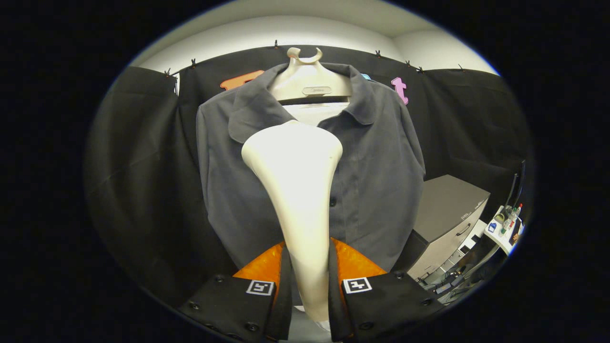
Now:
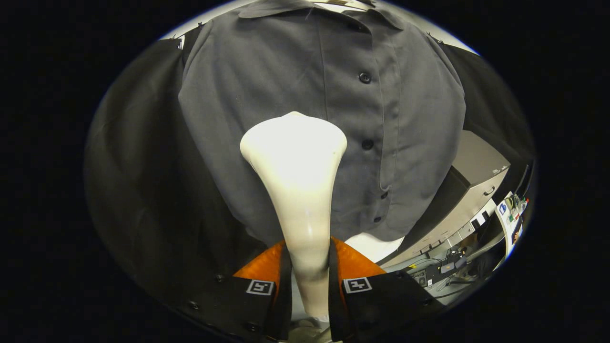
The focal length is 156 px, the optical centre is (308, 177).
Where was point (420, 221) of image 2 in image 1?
[397, 269]
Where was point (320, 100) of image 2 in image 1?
hidden
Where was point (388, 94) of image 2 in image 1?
[347, 202]
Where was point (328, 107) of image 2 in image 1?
hidden
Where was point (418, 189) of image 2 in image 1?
[383, 252]
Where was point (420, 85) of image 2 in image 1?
[377, 183]
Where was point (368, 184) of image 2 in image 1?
hidden
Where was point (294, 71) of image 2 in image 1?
hidden
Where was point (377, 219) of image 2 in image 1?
hidden
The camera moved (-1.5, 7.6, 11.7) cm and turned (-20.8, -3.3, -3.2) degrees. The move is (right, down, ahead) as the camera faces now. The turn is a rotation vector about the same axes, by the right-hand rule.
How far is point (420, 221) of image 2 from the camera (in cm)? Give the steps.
In image 1: (397, 269)
Lens distortion: too large to triangulate
Depth by eye ≈ 37.4 cm
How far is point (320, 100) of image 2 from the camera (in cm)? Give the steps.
In image 1: hidden, so can't triangulate
Depth by eye ≈ 15.5 cm
